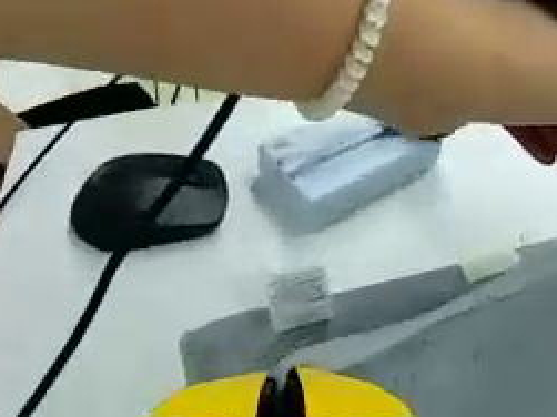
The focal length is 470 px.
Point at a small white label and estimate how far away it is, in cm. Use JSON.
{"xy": [300, 296], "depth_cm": 21.5}
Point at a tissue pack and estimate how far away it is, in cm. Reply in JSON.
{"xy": [342, 167], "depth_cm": 27.8}
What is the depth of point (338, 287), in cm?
25.1
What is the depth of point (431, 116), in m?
0.130
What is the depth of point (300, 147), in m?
0.290
